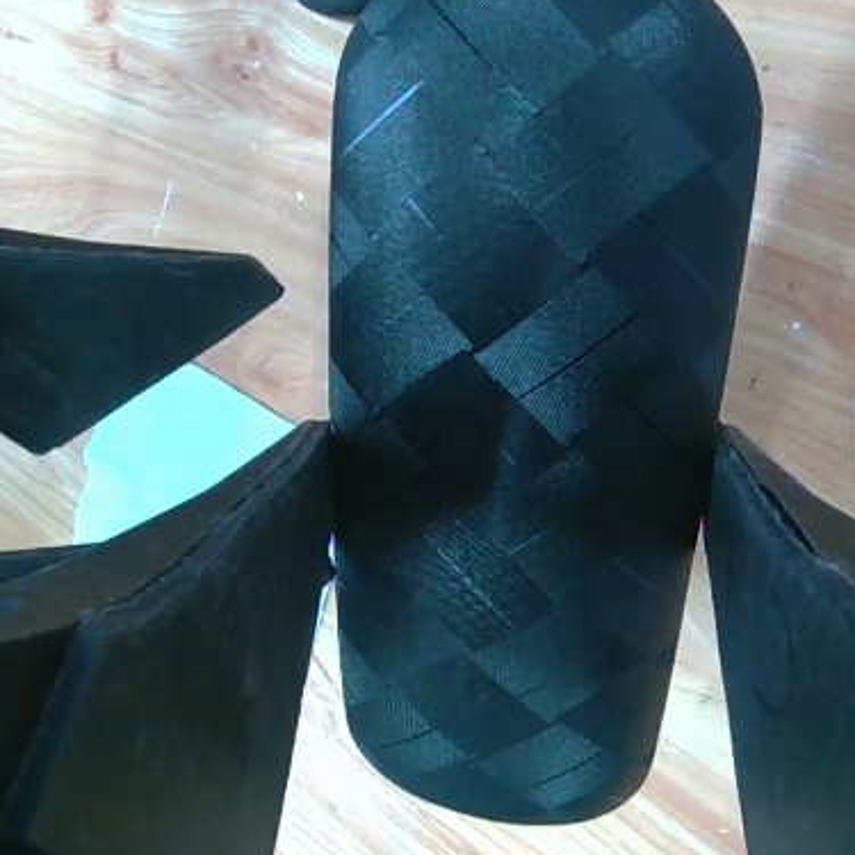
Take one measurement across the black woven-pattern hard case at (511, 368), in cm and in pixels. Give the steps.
Physical size ≈ 5.8 cm
Edge pixels: (331, 343), (719, 398)
Size in the image = √((719 − 331)² + (398 − 343)²) = 392 px
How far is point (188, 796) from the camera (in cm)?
8.6
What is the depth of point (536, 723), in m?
0.14
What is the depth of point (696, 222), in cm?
11.9
